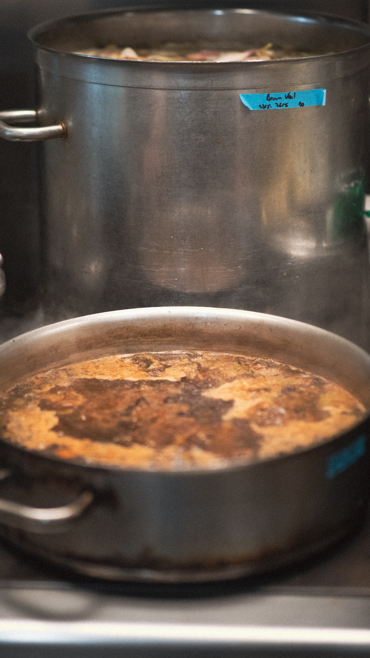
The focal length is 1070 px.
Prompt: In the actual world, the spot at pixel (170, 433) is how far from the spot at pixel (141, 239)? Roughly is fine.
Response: 1 ft

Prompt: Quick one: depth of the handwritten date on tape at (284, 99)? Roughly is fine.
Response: 4 ft

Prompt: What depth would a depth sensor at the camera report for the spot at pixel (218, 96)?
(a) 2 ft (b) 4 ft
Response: (b)

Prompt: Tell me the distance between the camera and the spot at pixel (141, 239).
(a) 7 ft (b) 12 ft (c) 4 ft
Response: (c)

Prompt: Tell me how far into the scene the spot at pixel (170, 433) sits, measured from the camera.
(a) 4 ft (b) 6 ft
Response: (a)

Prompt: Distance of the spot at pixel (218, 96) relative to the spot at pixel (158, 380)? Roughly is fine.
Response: 1 ft

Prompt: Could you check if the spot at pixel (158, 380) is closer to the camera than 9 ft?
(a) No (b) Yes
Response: (b)

